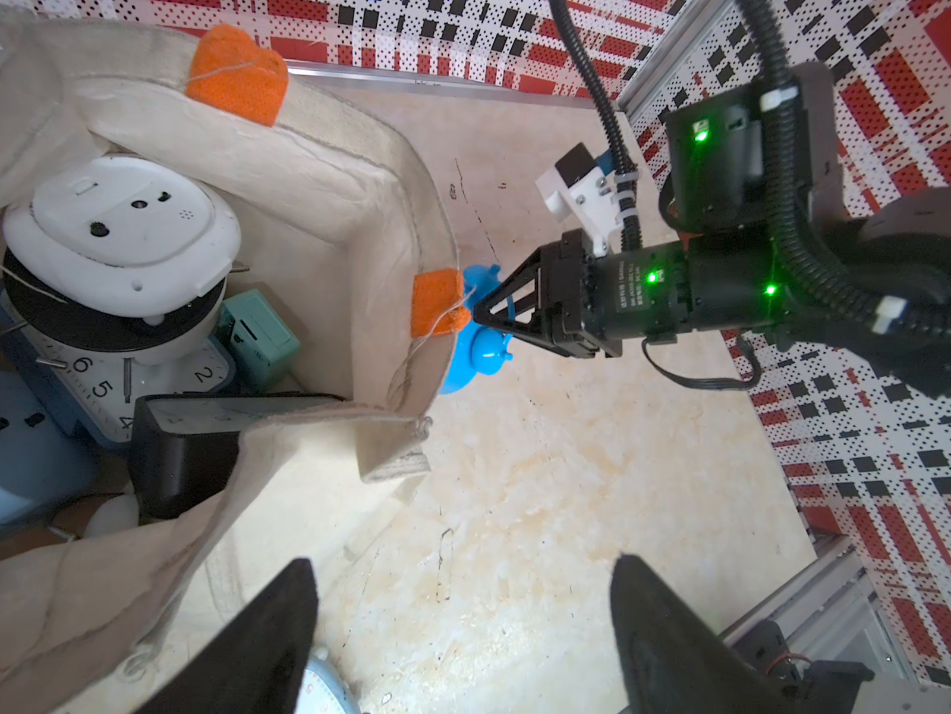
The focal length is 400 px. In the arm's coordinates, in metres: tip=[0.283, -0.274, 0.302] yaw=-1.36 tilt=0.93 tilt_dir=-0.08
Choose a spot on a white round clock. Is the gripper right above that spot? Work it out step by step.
White round clock: pixel (122, 228)
Spot straight below the gripper: (344, 548)
Gap right in the image ≈ -0.156 m
Gap up in the image ≈ 0.162 m
Image right, in the arm's axes = (cos(yaw), sin(yaw)) = (cos(-1.36), sin(-1.36)) = (0.209, -0.978)
Image up, in the arm's axes = (-sin(yaw), cos(yaw)) = (0.978, 0.209)
Move = gap right × image right + gap up × image up = -0.156 × (0.209, -0.978) + 0.162 × (0.978, 0.209) = (0.126, 0.186) m
New position = tip + move = (0.283, -0.274) + (0.126, 0.186) = (0.409, -0.088) m
Distance to move = √(0.126² + 0.186²) = 0.225 m
Lined up (within 0.02 m)? 0.225 ≥ 0.02, so no
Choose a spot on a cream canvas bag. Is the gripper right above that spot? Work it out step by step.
Cream canvas bag: pixel (319, 167)
Spot straight below the gripper: (344, 548)
Gap right in the image ≈ -0.055 m
Gap up in the image ≈ 0.198 m
Image right, in the arm's axes = (cos(yaw), sin(yaw)) = (cos(-1.36), sin(-1.36)) = (0.209, -0.978)
Image up, in the arm's axes = (-sin(yaw), cos(yaw)) = (0.978, 0.209)
Move = gap right × image right + gap up × image up = -0.055 × (0.209, -0.978) + 0.198 × (0.978, 0.209) = (0.182, 0.095) m
New position = tip + move = (0.283, -0.274) + (0.182, 0.095) = (0.465, -0.179) m
Distance to move = √(0.182² + 0.095²) = 0.205 m
Lined up (within 0.02 m)? 0.205 ≥ 0.02, so no
